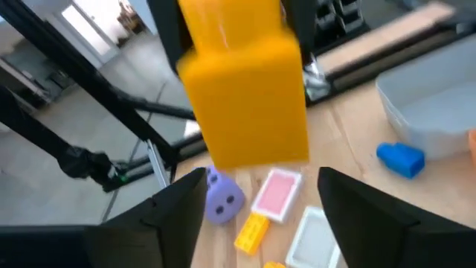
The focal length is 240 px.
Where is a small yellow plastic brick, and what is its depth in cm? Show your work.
Pixel: (247, 242)
Endpoints: (243, 250), (260, 215)
Span in the image = √((260 - 243)² + (250 - 215)²) = 39 px
Real span ≈ 6.2 cm
Depth = focal length · real span / span in the image = 240 · 6.2 / 39 = 38.2 cm
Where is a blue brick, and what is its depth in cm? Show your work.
Pixel: (402, 157)
Endpoints: (395, 171), (405, 144)
Span in the image = √((405 - 395)² + (171 - 144)²) = 29 px
Real span ≈ 4.1 cm
Depth = focal length · real span / span in the image = 240 · 4.1 / 29 = 33.9 cm
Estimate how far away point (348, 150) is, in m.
0.431
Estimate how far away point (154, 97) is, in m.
3.502
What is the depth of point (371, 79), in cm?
51.5
